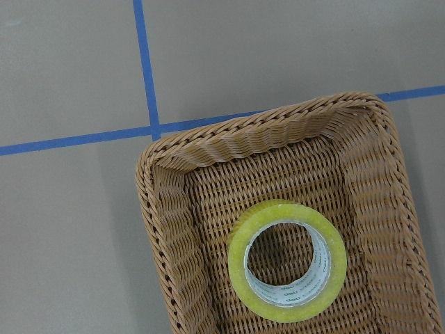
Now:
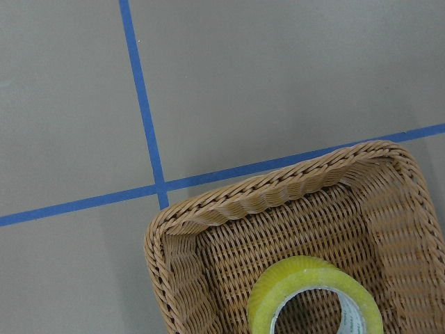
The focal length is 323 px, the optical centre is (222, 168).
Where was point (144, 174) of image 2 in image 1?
[140, 115]
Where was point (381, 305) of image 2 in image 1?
[350, 249]
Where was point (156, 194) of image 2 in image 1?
[151, 135]
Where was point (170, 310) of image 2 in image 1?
[156, 232]
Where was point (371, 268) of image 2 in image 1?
[345, 216]
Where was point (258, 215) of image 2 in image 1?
[243, 160]
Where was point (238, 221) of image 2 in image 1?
[225, 164]
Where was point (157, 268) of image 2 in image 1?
[146, 194]
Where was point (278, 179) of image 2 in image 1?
[261, 121]
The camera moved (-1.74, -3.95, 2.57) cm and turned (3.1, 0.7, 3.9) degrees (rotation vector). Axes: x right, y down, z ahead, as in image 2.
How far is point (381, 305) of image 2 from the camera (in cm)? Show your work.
In image 1: (350, 249)
Lens distortion: small
Corrected for the turn = (350, 249) rotated by (-3.1, -0.7, -3.9) degrees = (353, 258)
Parallax in y = 258 − 305 = -47 px
Pixels from centre = 258 − 168 = 90 px
Depth = (focal length × move down − pixels from centre × move ahead) ÷ parallax = (323 × (-3.95) − 90 × 2.57) ÷ (-47) = (-1275.85 − 231.3) ÷ (-47) = -1507.15 ÷ (-47) = 32.1 cm
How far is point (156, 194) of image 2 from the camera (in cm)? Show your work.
In image 1: (151, 135)
Lens distortion: small
Corrected for the turn = (151, 135) rotated by (-3.1, -0.7, -3.9) degrees = (146, 158)
Parallax in y = 158 − 194 = -36 px
Pixels from centre = 158 − 168 = -10 px
Depth = (focal length × move down − pixels from centre × move ahead) ÷ parallax = (323 × (-3.95) − (-10) × 2.57) ÷ (-36) = (-1275.85 − (-25.7)) ÷ (-36) = -1250.15 ÷ (-36) = 34.7 cm
